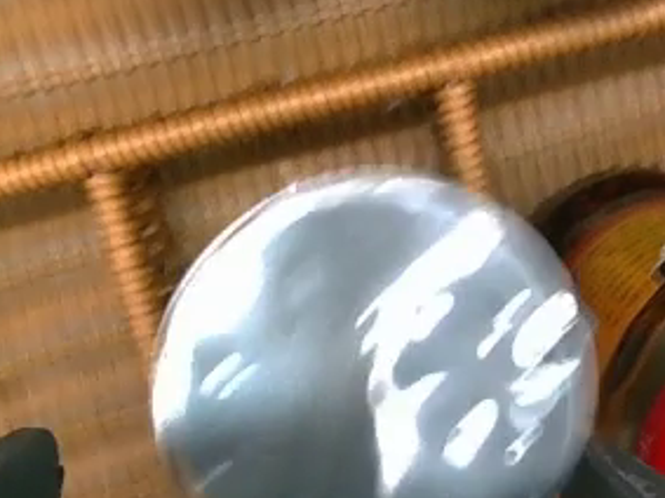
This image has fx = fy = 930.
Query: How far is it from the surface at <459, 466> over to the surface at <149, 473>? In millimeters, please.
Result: 188 millimeters
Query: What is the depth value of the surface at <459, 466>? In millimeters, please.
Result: 123 millimeters
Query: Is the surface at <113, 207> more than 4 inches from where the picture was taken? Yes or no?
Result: yes
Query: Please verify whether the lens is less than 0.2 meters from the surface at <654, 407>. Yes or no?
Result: yes
